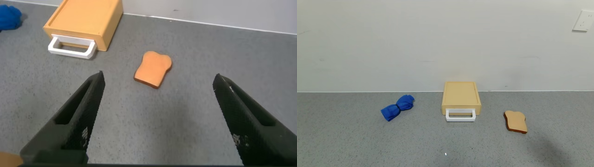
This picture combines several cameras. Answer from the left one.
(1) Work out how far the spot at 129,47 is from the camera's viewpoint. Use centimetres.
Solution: 53 centimetres
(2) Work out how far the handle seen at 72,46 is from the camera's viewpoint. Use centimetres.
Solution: 53 centimetres
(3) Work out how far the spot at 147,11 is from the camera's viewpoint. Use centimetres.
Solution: 59 centimetres
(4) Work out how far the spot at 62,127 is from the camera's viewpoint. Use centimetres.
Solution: 8 centimetres
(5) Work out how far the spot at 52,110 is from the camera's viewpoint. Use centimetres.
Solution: 42 centimetres
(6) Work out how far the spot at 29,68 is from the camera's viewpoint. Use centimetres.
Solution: 49 centimetres
